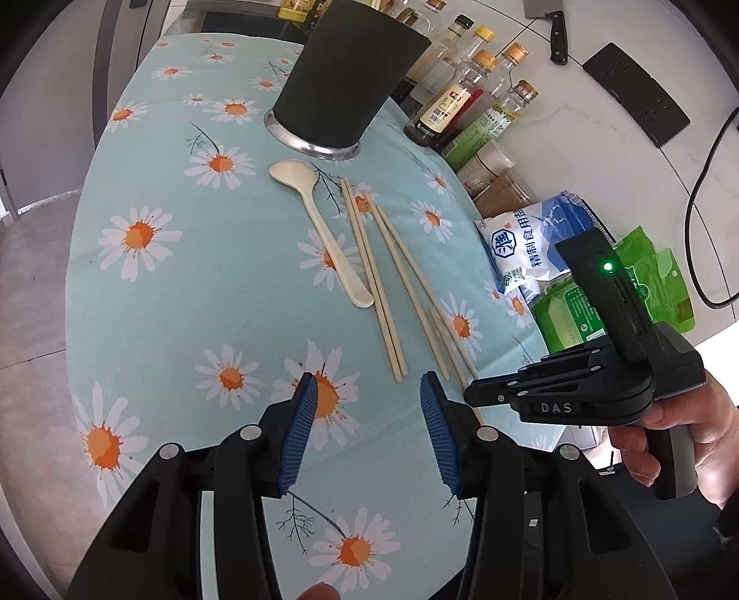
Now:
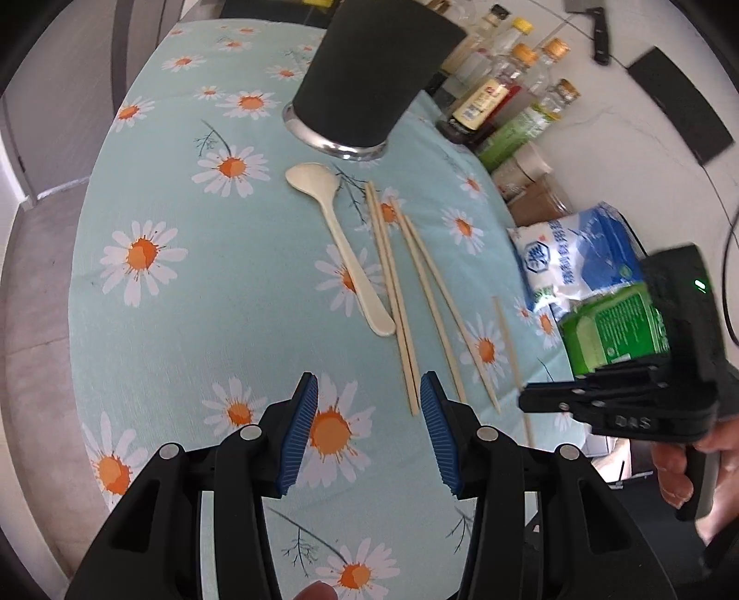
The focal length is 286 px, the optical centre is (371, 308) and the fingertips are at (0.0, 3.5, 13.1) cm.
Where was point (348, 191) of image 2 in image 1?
[325, 185]
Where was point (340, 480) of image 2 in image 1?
[331, 444]
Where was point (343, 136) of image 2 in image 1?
[319, 138]
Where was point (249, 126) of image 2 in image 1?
[234, 129]
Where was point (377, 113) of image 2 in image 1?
[350, 116]
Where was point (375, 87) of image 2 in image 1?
[349, 93]
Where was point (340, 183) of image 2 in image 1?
[318, 178]
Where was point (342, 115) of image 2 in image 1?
[320, 119]
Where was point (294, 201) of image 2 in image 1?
[278, 192]
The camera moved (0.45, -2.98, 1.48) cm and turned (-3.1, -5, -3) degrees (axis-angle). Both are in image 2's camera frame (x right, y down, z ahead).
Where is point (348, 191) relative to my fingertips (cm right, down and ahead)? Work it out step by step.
In image 1: (325, 185)
Lens distortion: too large to triangulate
Depth by eye ≈ 22.8 cm
Right of the camera ≈ -2.0 cm
Down from the camera ≈ -10.0 cm
From the fingertips = (right, down, depth) - fingertips = (-2.0, -10.0, 22.8) - (0.0, 3.5, 13.1) = (-2.0, -13.5, 9.7) cm
Would the fingertips close on that exact spot? no
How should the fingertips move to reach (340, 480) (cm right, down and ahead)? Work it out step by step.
In image 1: (331, 444)
Lens distortion: too large to triangulate
Depth by eye ≈ 14.6 cm
Right of the camera ≈ -1.8 cm
Down from the camera ≈ 10.1 cm
From the fingertips = (right, down, depth) - fingertips = (-1.8, 10.1, 14.6) - (0.0, 3.5, 13.1) = (-1.8, 6.6, 1.5) cm
Would the fingertips close on that exact spot? no
